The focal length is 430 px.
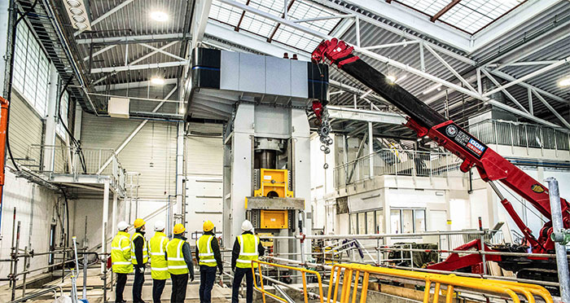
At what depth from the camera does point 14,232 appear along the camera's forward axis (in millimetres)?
13586

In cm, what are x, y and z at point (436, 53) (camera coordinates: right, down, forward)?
(578, -375, 1659)

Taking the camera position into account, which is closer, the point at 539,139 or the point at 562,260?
the point at 562,260

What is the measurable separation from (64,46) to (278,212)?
9214 mm

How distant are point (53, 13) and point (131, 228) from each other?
14.6 metres

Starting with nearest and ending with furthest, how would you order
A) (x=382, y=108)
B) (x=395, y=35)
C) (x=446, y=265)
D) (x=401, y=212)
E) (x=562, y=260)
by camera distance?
(x=562, y=260) → (x=446, y=265) → (x=395, y=35) → (x=401, y=212) → (x=382, y=108)

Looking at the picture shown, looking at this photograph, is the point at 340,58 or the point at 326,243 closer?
the point at 340,58

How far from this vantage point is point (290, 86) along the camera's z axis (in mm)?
12258

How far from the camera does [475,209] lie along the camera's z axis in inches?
794

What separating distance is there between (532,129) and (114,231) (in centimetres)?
2012

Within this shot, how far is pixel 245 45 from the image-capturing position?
19328 mm

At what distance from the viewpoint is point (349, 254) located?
19172 mm

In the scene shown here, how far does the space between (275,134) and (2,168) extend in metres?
8.00

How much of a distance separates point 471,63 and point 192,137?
15.8 meters

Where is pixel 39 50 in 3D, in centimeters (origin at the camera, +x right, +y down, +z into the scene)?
(-945, -390, 1670)

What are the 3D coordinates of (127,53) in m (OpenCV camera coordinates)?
(-7.53, -4.69, 20.73)

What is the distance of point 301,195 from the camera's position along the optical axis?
1224cm

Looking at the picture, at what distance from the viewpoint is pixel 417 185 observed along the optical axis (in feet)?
66.9

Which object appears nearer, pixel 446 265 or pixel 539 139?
pixel 446 265

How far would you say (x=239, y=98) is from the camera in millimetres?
12375

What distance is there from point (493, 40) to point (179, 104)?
668 inches

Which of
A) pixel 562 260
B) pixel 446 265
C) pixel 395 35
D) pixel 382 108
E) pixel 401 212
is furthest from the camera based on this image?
pixel 382 108

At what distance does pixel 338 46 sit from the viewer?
11.7 metres
